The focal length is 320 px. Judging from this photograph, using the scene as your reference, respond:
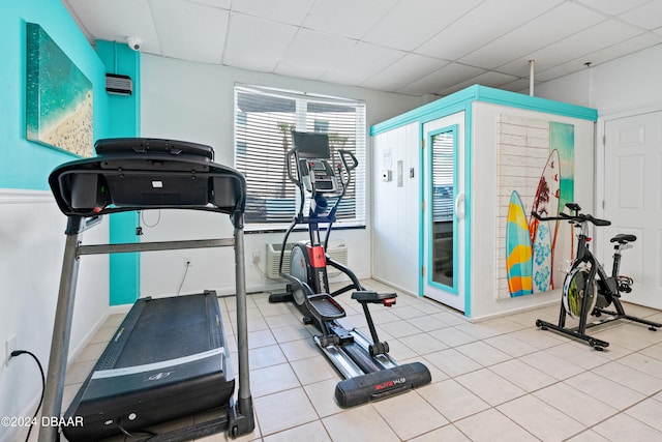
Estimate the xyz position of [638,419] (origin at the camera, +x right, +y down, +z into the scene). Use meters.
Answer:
(1.65, 1.06, 1.69)

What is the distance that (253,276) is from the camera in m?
4.11

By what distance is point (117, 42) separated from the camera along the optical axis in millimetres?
3318

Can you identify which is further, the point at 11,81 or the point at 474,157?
the point at 474,157

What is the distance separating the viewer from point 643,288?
3.50m

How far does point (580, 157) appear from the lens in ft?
12.2

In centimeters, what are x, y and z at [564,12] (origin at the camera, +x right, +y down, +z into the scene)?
(202, -180, 274)

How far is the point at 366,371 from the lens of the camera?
210 centimetres

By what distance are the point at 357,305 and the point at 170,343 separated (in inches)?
82.9

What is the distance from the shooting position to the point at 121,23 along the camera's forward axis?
9.62ft

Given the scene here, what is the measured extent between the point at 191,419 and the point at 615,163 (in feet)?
15.9

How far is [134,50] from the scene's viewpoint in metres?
3.37

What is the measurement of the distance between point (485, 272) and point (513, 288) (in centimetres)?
39

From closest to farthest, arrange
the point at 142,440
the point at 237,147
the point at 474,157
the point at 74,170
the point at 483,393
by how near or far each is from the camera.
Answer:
1. the point at 74,170
2. the point at 142,440
3. the point at 483,393
4. the point at 474,157
5. the point at 237,147

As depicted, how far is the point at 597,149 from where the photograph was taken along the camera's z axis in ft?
12.5

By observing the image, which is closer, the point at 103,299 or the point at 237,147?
the point at 103,299

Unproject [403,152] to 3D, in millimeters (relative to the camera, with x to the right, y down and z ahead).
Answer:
(933, -873, 4047)

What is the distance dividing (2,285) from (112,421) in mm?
842

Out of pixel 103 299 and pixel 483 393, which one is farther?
pixel 103 299

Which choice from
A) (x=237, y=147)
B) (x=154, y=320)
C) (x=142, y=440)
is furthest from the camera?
(x=237, y=147)

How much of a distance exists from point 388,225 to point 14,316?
12.2 feet

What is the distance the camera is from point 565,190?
359cm

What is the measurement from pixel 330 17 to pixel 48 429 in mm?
3291
